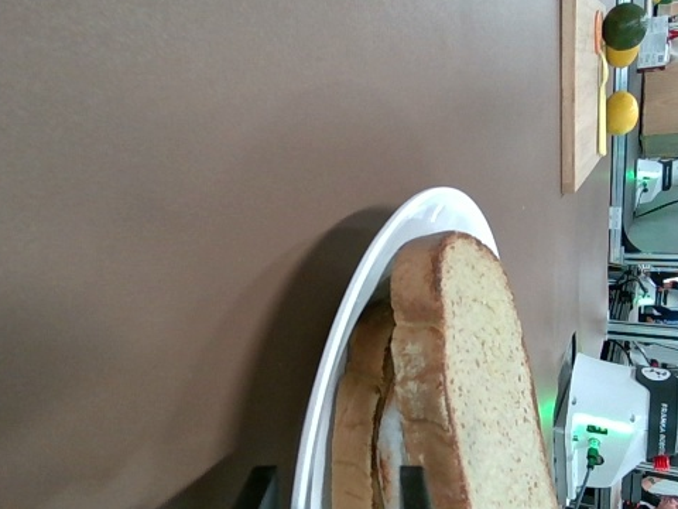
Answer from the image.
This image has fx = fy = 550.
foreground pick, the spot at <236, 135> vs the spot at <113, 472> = The spot at <113, 472>
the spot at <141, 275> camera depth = 13.8cm
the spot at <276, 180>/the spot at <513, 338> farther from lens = The spot at <513, 338>
